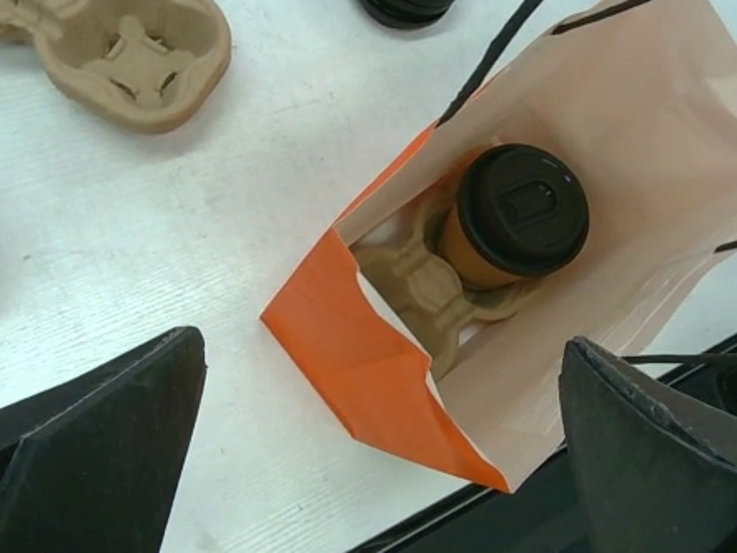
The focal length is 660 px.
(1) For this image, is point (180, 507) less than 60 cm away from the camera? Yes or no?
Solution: Yes
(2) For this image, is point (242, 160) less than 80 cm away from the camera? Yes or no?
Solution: Yes
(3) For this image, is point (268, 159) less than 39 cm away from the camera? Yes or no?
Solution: No
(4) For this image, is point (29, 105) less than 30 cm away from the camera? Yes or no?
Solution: No
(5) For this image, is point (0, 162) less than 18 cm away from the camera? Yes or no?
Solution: No
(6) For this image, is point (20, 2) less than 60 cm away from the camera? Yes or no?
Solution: Yes
